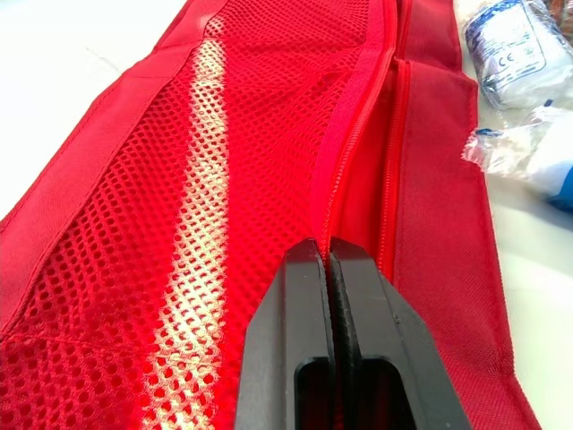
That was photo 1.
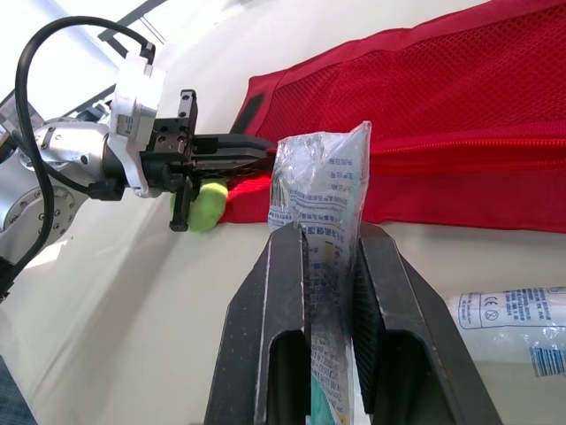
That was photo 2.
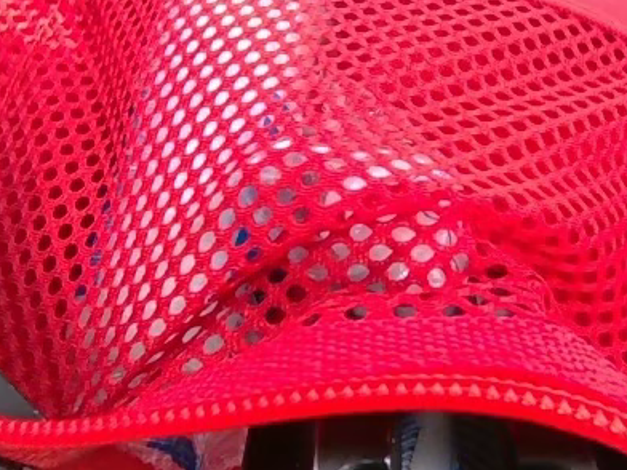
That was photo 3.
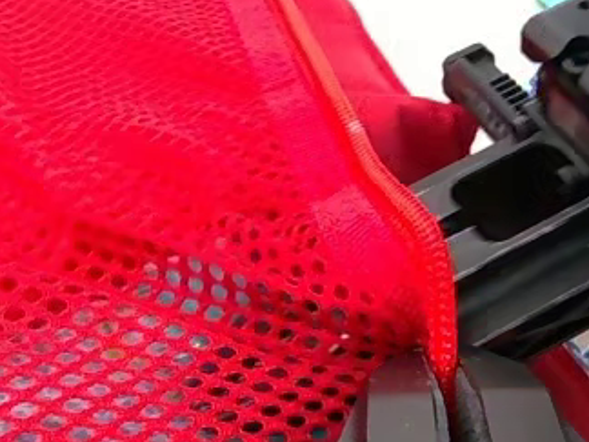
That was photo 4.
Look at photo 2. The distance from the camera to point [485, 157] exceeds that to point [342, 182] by 3.2 inches.
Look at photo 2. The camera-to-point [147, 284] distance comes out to 11.3 inches.
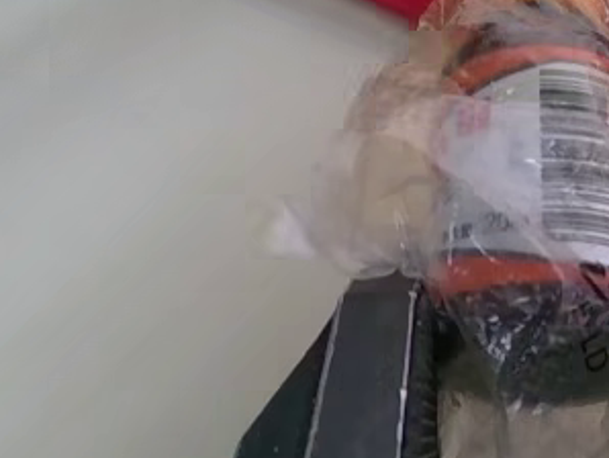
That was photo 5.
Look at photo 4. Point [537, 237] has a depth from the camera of 4.2 inches.
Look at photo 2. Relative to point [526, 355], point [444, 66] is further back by 3.3 inches.
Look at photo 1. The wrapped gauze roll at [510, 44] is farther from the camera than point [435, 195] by 1.7 inches.
